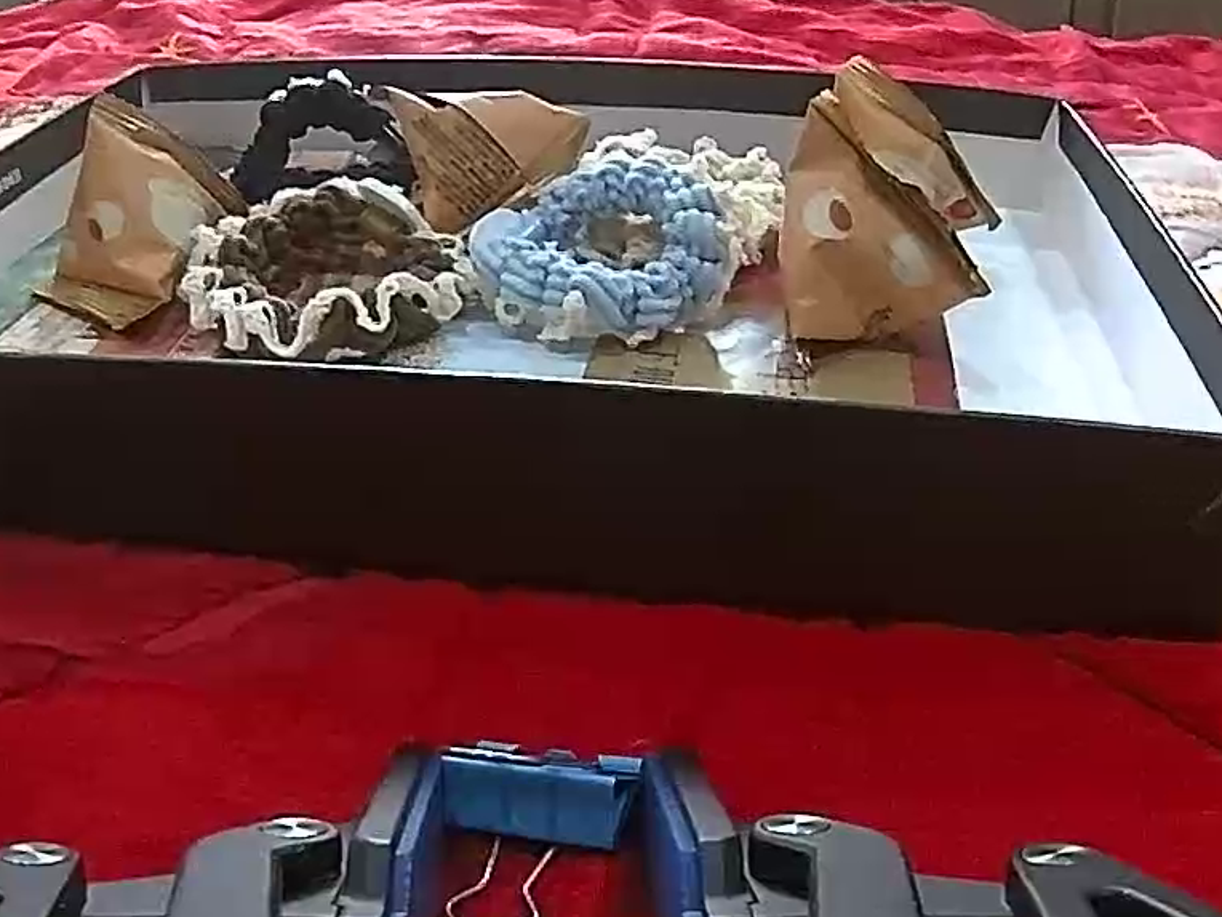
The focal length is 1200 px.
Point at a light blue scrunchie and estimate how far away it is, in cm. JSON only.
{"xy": [539, 269], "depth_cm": 27.2}
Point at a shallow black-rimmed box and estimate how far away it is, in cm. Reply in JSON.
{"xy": [1109, 464], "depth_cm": 17.6}
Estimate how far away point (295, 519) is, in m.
0.214
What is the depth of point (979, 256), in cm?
32.3
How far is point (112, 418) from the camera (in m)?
0.210
